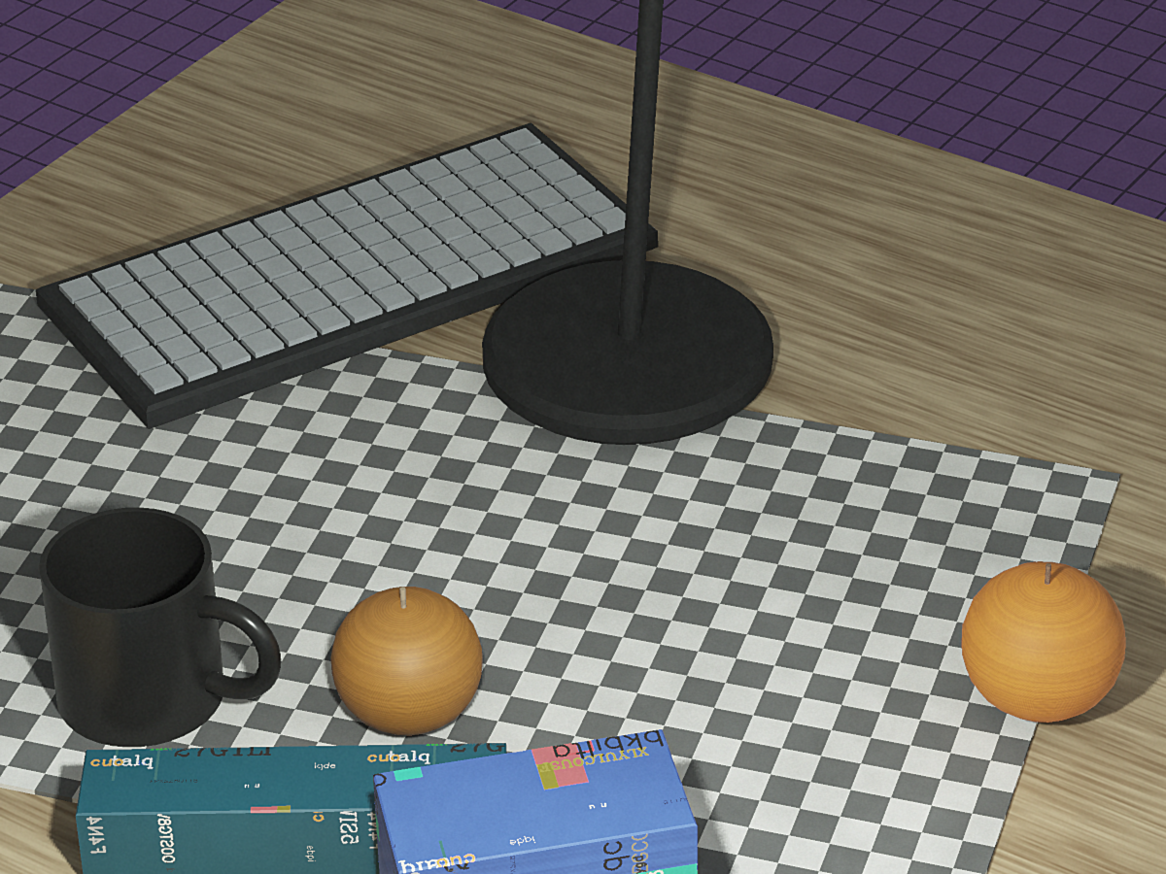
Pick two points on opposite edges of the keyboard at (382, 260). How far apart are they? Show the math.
True size ≈ 30.2 cm
Edges: (86, 360), (605, 185)
Size in the image = √((605 - 86)² + (360 - 185)²) = 548 px
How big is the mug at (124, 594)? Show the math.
True size ≈ 10.8 cm
Edges: (84, 517), (195, 729)
Size in the image = √((195 - 84)² + (729 - 517)²) = 239 px
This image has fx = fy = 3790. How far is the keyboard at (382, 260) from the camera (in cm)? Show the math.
Depth = focal length × true size / size in the image = 3790 × 30.2 / 548 = 208.9 cm
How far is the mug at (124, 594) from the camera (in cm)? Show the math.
Depth = focal length × true size / size in the image = 3790 × 10.8 / 239 = 171.3 cm
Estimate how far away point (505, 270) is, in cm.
197.7
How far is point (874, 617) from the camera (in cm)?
176.3
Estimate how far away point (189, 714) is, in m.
1.70
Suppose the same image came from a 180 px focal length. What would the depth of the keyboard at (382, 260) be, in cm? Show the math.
Depth = focal length × true size / size in the image = 180 × 30.2 / 548 = 9.9 cm
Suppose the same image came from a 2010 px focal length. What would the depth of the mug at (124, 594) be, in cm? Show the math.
Depth = focal length × true size / size in the image = 2010 × 10.8 / 239 = 90.8 cm
